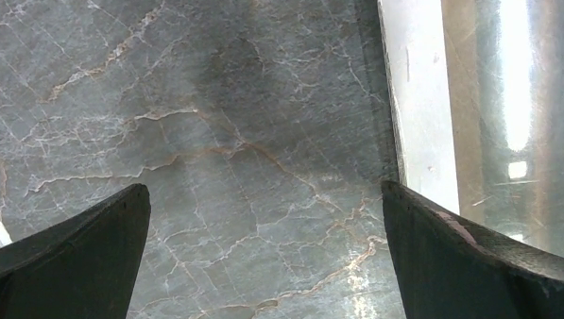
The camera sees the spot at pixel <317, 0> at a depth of 12.5 cm.
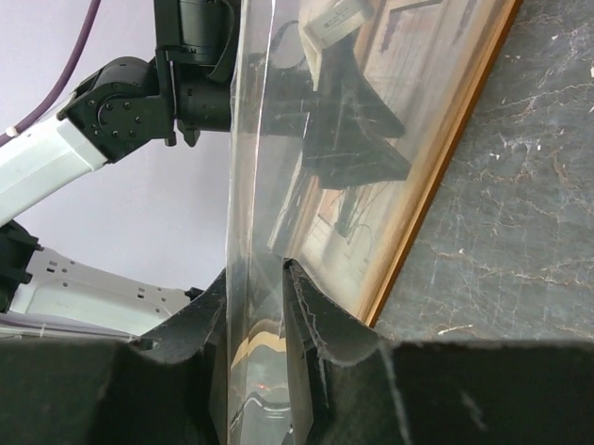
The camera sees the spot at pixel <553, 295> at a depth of 25.1 cm.
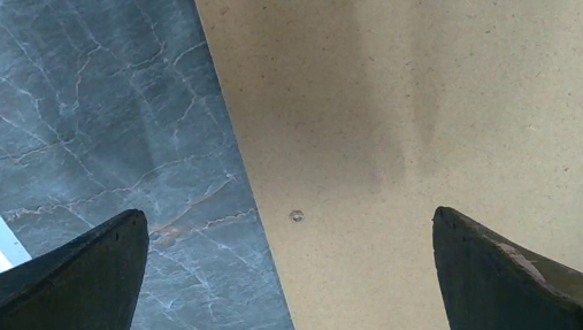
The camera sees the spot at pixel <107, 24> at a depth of 13.3 cm.
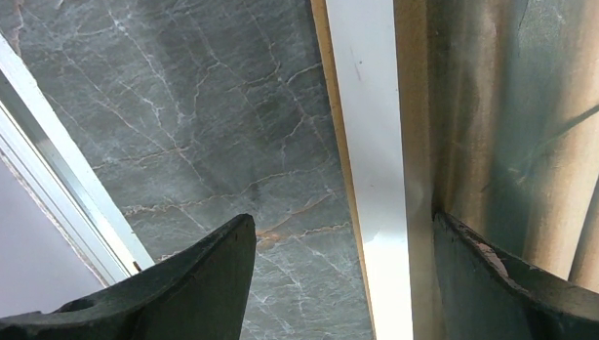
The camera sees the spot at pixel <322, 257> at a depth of 17.2 cm.
